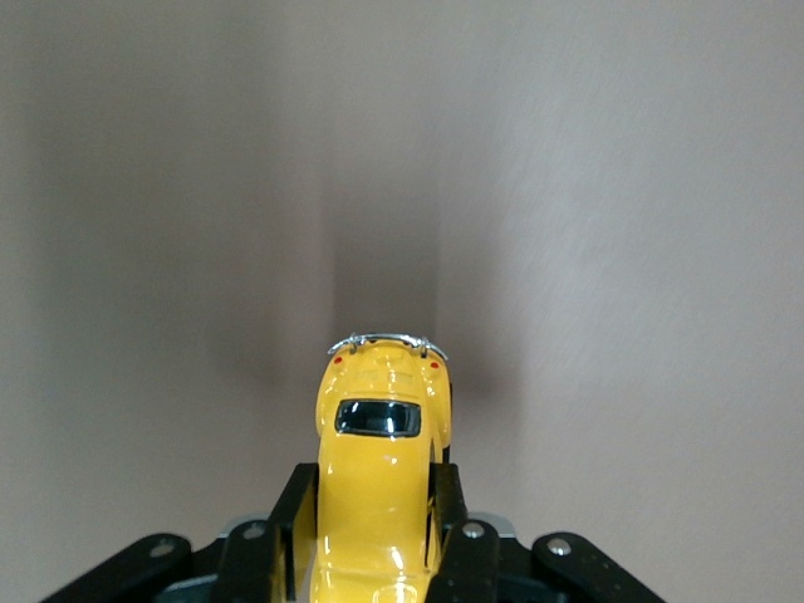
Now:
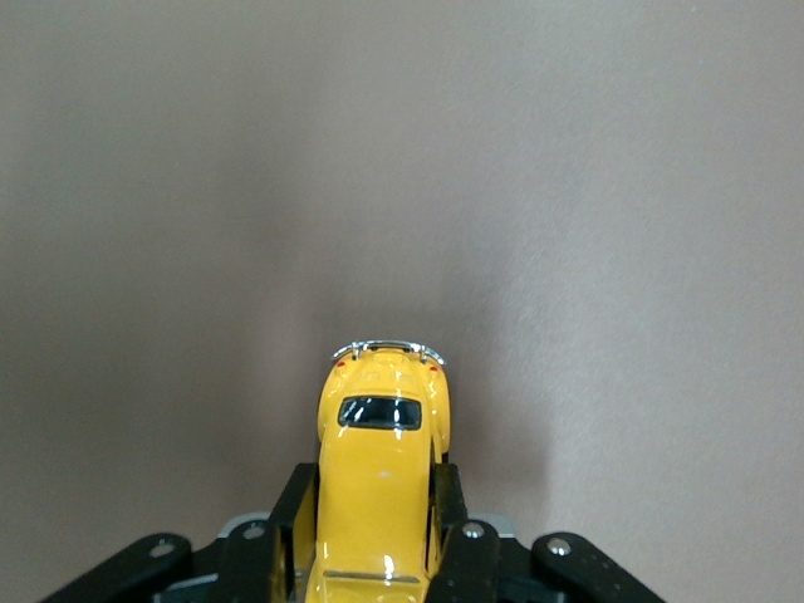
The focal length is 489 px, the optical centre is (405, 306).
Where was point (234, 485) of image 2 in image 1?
[282, 172]
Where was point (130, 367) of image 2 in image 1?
[174, 88]
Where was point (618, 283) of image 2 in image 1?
out of view
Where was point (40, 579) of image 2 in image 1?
[141, 277]
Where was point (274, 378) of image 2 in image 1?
[301, 72]
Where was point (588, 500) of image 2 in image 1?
[585, 128]
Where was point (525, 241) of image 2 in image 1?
out of view
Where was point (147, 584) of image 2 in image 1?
on the gripper
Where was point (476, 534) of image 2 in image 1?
on the gripper
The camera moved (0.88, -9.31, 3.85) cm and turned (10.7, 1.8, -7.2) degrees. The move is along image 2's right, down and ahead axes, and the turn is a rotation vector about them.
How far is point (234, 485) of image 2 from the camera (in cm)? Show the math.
Match in image 1: (282, 172)
Lens distortion: small
Without the rotation = (282, 172) rotated by (-10.7, -1.8, 7.2) degrees = (282, 251)
Disparity in y = 251 - 485 = -234 px
Pixels from centre = 251 - 306 = -55 px
Depth = (focal length × move down - pixels from centre × move ahead) / disparity = (489 × (-9.31) - (-55) × 3.85) / (-234) = (-4552.59 - (-211.75)) / (-234) = -4340.84 / (-234) = 18.6 cm
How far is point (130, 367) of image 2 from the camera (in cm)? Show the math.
Match in image 1: (174, 88)
Lens distortion: small
Without the rotation = (174, 88) rotated by (-10.7, -1.8, 7.2) degrees = (193, 162)
Disparity in y = 162 - 367 = -205 px
Pixels from centre = 162 - 306 = -144 px
Depth = (focal length × move down - pixels from centre × move ahead) / disparity = (489 × (-9.31) - (-144) × 3.85) / (-205) = (-4552.59 - (-554.4)) / (-205) = -3998.19 / (-205) = 19.5 cm
